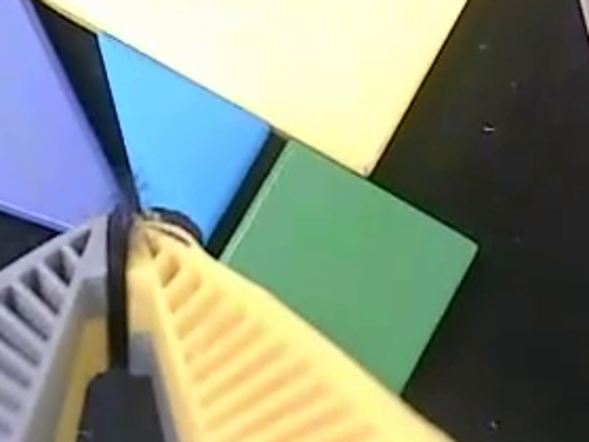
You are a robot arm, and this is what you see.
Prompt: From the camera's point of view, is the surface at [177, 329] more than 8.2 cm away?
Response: yes

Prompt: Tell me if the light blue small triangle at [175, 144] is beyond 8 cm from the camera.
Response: yes

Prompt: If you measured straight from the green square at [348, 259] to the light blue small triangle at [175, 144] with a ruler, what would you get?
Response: 3.4 cm

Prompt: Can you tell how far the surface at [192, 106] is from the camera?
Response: 15.8 cm

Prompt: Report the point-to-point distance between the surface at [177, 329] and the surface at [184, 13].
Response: 6.9 cm

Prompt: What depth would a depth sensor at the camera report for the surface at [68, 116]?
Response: 15.5 cm

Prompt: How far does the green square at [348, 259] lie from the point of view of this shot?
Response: 15.8 cm

